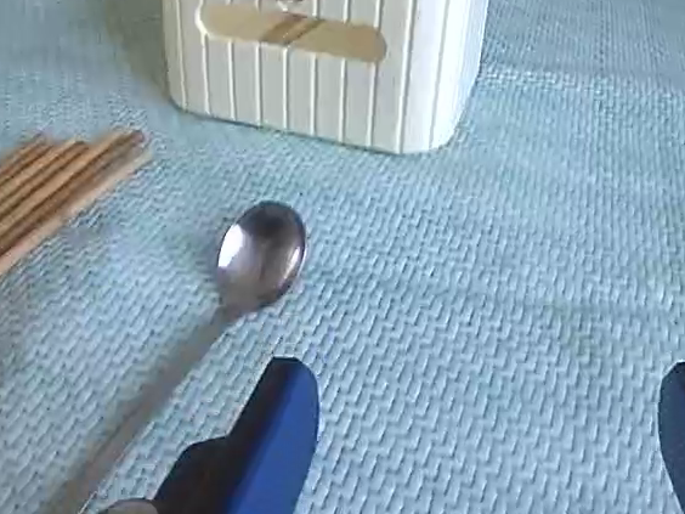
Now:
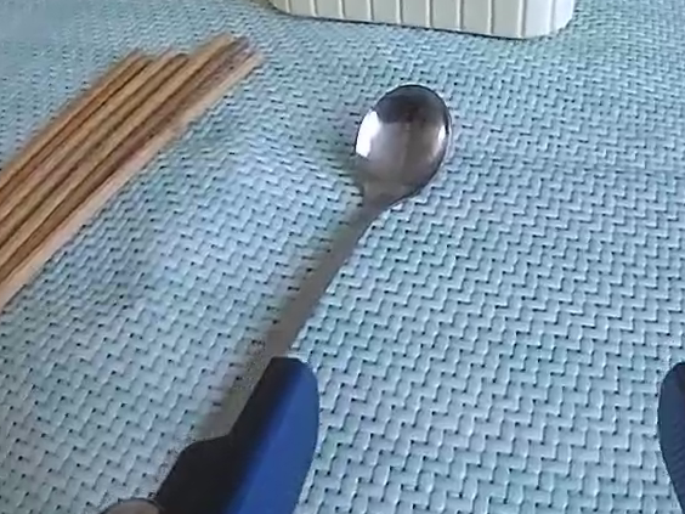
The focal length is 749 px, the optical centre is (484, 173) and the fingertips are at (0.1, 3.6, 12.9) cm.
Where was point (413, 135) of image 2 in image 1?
[269, 252]
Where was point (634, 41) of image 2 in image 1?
[511, 163]
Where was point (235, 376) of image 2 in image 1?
[84, 460]
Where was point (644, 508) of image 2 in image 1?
out of view
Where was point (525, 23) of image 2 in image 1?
[403, 140]
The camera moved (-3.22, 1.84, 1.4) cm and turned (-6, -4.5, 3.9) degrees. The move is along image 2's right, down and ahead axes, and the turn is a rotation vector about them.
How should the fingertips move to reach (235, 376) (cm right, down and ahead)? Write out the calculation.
Same point in image 1: (84, 460)
Lens distortion: too large to triangulate
Depth by eye ≈ 20.7 cm
Right of the camera ≈ -7.4 cm
Down from the camera ≈ 6.0 cm
Offset = (right, down, depth) − fingertips = (-7.4, 6.0, 20.7) − (0.1, 3.6, 12.9) = (-7.5, 2.4, 7.8) cm
If I closed now, would that point be between the fingertips? no
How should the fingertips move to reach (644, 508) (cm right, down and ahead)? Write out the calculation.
Same point in image 1: out of view, so can't triangulate
Depth by eye ≈ 17.9 cm
Right of the camera ≈ 4.2 cm
Down from the camera ≈ 8.8 cm
Offset = (right, down, depth) − fingertips = (4.2, 8.8, 17.9) − (0.1, 3.6, 12.9) = (4.1, 5.2, 5.0) cm
If I closed now, would that point be between the fingertips? no
